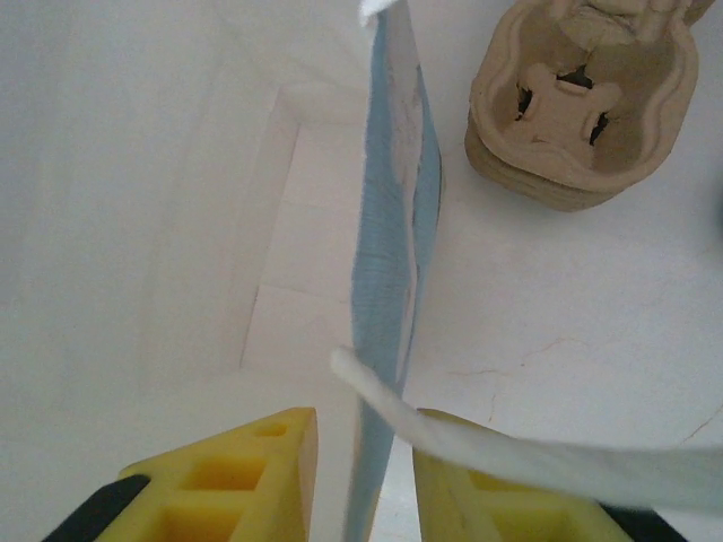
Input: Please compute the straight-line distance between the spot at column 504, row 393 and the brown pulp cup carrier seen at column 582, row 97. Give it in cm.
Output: about 20.7 cm
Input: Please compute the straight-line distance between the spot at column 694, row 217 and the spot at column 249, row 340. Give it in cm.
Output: about 34.4 cm
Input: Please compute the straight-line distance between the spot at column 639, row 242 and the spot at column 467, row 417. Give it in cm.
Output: about 17.7 cm
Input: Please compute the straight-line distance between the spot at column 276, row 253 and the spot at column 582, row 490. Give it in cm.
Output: about 32.7 cm
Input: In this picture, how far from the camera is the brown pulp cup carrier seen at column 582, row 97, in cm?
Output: about 27.3 cm
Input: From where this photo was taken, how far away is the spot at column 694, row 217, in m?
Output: about 0.307 m
